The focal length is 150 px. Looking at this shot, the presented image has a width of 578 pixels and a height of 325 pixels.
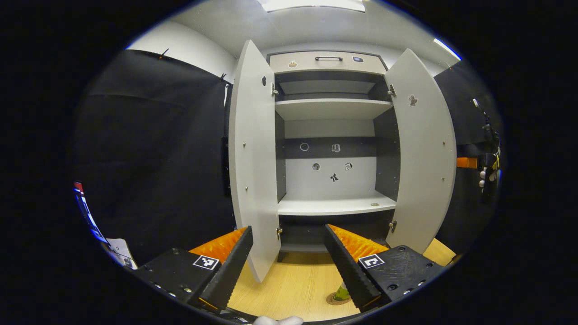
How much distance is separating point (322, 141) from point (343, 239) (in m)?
0.65

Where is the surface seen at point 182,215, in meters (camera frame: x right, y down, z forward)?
(-0.646, 0.356, 0.651)

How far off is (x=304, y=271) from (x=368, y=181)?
59.5cm

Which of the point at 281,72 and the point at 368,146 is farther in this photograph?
the point at 368,146

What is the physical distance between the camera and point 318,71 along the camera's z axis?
1.459ft

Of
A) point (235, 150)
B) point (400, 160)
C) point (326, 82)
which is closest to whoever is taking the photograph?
point (235, 150)

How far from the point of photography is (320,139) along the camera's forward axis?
2.332 feet

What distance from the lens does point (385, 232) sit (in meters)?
0.46

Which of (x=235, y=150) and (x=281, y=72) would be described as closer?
(x=235, y=150)

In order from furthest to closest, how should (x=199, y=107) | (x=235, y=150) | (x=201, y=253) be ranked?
(x=199, y=107), (x=235, y=150), (x=201, y=253)

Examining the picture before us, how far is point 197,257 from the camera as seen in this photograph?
65mm

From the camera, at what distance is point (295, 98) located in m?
0.69

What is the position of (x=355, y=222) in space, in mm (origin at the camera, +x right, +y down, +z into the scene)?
(363, 360, 668)

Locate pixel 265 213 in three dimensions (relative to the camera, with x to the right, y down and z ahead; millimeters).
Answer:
(-61, 149, 360)

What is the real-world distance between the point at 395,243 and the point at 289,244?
44.8cm

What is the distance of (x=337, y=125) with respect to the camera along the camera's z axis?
694 mm

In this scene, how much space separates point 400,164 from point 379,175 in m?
0.22

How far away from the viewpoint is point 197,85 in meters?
0.71

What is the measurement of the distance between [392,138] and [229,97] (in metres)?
1.23

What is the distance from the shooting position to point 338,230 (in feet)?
0.42

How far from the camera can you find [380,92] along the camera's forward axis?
46.5cm

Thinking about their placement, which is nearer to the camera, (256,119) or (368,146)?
(256,119)

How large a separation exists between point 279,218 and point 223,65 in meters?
2.00
